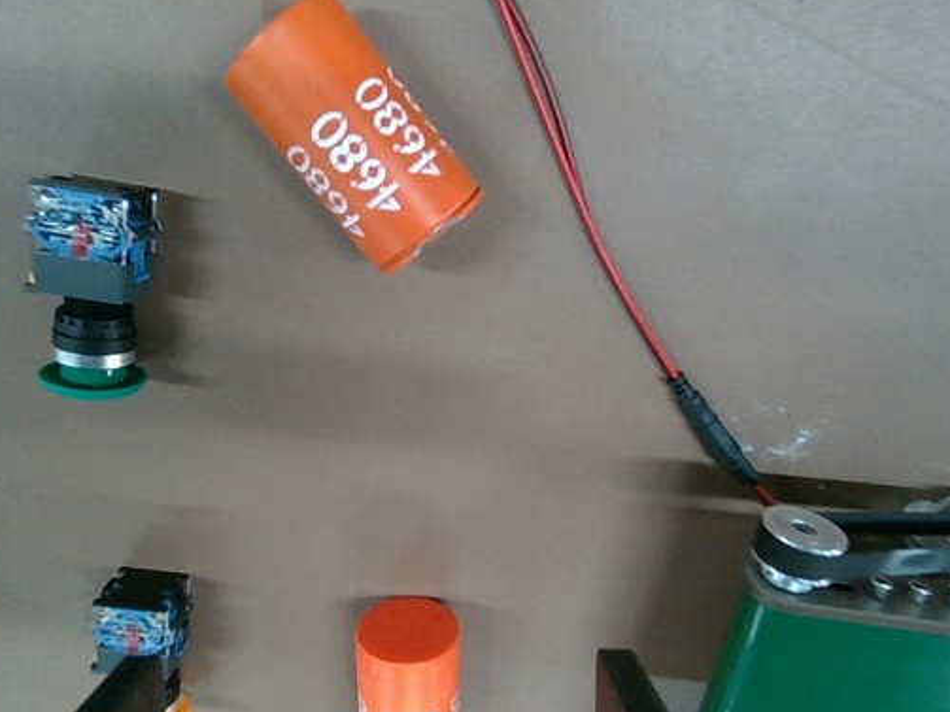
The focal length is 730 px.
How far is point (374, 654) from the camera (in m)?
0.31
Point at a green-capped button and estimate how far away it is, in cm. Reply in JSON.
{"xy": [89, 291], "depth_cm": 25.9}
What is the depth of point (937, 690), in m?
0.26
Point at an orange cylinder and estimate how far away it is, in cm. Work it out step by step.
Location: (410, 697)
Edge pixels: (357, 698), (458, 698)
Apparent span = 458 - 357 = 101 px
Physical span ~ 4.4 cm
Distance = focal length * physical span / apparent span = 730 * 4.4 / 101 = 31.8 cm
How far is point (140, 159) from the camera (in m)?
0.27
